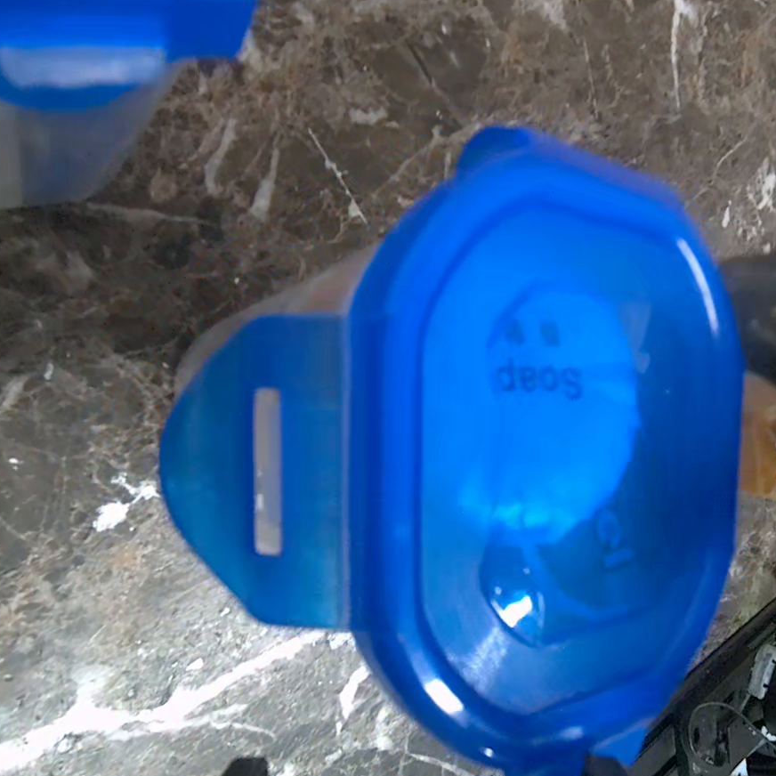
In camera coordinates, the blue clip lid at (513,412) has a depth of three inches.
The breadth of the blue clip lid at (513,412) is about three inches.
